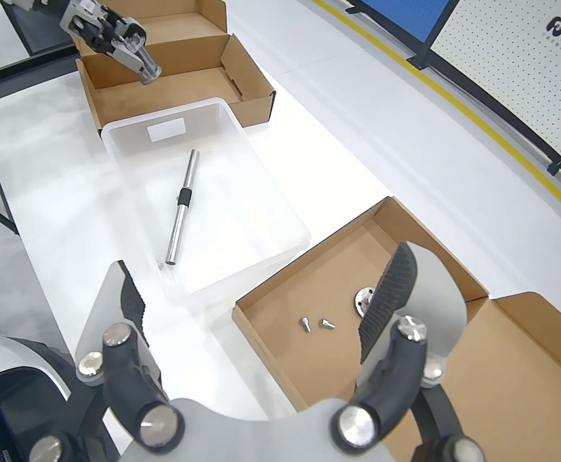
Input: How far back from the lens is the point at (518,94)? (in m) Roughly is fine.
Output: 1.6
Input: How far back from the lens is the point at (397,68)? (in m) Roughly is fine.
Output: 1.9
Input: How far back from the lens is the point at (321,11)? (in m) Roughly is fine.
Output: 2.1
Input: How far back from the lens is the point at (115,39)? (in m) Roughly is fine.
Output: 0.4
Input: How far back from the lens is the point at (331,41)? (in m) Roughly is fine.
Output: 1.9
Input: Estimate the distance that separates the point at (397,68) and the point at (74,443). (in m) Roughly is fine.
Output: 2.3
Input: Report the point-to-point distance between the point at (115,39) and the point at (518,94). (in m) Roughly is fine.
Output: 2.2
